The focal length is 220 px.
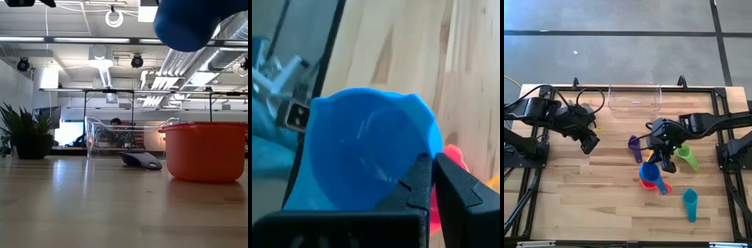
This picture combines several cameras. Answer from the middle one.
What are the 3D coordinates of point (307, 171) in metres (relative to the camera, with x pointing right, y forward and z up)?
(-0.038, 0.133, -0.027)

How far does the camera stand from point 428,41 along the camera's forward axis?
35.5 centimetres

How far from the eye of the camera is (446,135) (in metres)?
0.299

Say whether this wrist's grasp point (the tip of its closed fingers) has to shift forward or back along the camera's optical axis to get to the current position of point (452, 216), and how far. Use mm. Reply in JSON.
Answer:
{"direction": "back", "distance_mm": 37}

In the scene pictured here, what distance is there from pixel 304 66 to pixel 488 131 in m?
1.716

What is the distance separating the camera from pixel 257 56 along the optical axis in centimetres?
133.3

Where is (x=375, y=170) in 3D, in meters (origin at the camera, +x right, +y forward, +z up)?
(0.000, 0.143, -0.029)

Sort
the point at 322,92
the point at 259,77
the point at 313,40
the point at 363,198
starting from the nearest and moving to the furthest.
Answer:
the point at 363,198, the point at 322,92, the point at 259,77, the point at 313,40

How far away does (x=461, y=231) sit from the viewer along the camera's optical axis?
0.200 ft

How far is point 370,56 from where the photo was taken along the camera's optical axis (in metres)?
0.404

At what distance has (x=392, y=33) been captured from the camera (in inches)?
15.58

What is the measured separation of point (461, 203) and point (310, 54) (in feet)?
6.197

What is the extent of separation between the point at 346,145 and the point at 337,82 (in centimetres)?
30.1

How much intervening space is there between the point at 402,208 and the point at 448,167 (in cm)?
3.5

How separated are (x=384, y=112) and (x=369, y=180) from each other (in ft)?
0.144

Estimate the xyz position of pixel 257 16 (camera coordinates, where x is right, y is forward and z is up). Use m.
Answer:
(-1.118, 2.338, 1.029)

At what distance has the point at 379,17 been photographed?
0.420 metres

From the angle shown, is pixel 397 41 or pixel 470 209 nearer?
pixel 470 209

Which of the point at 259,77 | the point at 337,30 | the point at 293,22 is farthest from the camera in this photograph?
the point at 293,22

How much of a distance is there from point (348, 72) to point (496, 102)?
0.854 ft

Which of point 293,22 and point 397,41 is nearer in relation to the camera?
point 397,41

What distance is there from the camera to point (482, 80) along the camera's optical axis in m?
0.294

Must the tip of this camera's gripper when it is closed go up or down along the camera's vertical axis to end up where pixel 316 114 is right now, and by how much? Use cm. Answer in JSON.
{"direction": "up", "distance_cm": 2.4}

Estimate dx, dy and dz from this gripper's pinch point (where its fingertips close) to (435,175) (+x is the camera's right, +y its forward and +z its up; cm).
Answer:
(-0.4, -1.9, -0.2)

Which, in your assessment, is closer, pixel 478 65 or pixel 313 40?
pixel 478 65

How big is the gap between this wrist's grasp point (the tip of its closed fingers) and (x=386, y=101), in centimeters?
4.0

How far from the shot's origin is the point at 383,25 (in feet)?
1.347
